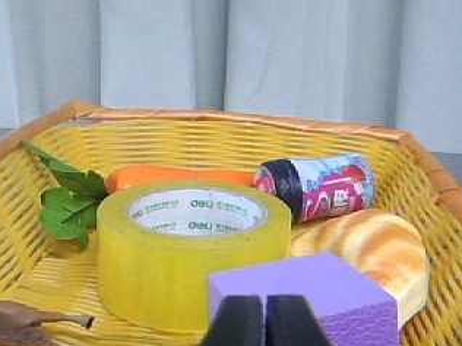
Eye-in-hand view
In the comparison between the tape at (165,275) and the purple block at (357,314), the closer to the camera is the purple block.
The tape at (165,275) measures 10.1 centimeters across.
